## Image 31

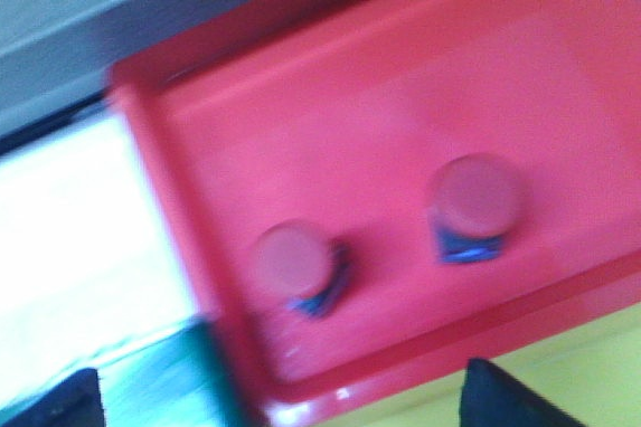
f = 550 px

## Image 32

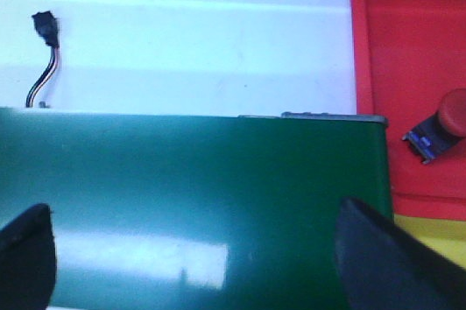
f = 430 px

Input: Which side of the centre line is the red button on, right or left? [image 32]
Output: right
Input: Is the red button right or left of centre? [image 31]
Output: right
